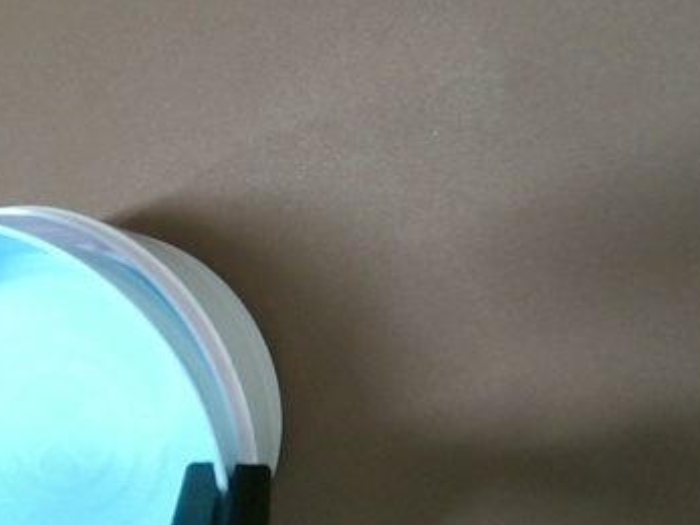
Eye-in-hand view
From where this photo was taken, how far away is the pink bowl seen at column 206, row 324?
0.168 metres.

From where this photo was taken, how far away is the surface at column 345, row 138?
0.209 metres.

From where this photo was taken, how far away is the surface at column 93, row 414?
0.200 metres.

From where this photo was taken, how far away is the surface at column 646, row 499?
0.198 metres.

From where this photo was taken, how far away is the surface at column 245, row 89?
0.215 metres.

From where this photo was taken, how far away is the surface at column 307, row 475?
0.223 metres.

